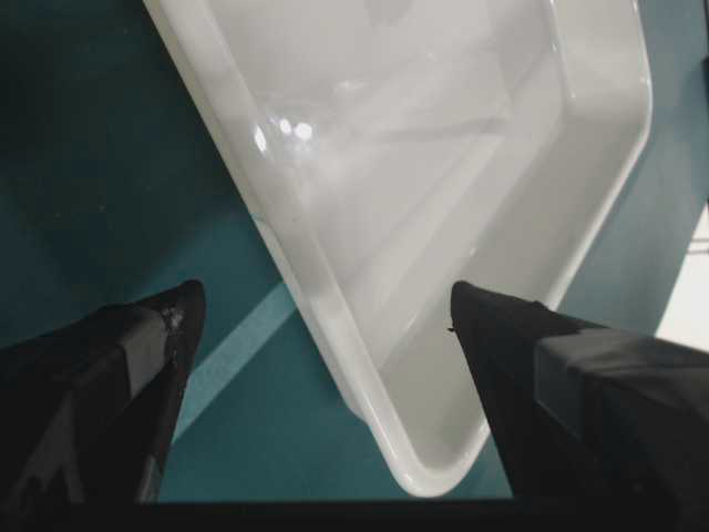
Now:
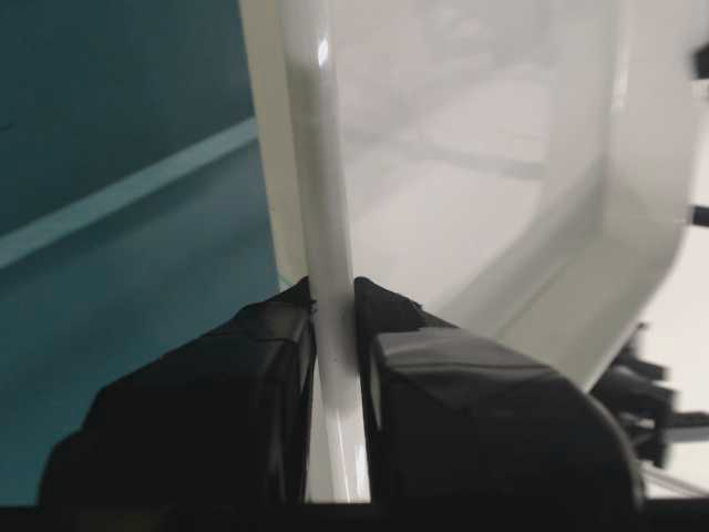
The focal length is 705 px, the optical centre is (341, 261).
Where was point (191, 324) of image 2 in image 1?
hidden
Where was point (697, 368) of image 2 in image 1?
out of view
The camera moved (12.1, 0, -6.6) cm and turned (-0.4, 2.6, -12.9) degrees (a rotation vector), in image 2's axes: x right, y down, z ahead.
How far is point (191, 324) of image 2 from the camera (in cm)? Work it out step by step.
In image 1: hidden, so can't triangulate
Depth ~ 38.1 cm
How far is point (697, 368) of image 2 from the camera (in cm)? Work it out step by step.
In image 1: out of view, so can't triangulate
Depth ~ 139.4 cm
